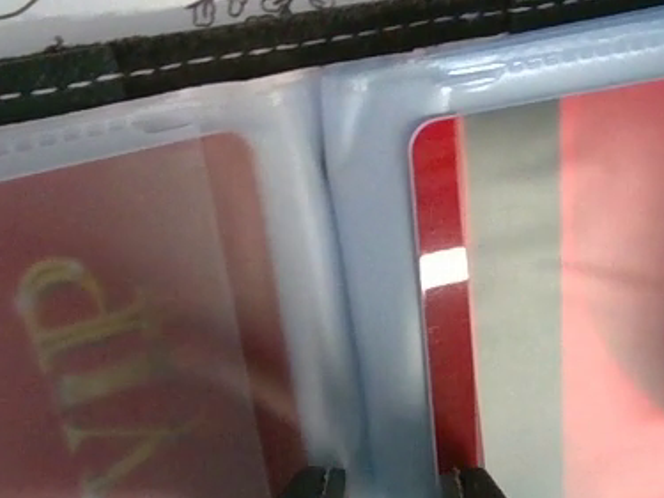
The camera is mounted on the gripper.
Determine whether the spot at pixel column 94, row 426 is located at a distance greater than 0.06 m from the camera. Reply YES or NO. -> YES
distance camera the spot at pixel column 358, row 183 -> 0.078 m
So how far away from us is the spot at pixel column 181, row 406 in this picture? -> 0.082 m
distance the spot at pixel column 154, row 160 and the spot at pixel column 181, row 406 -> 0.027 m
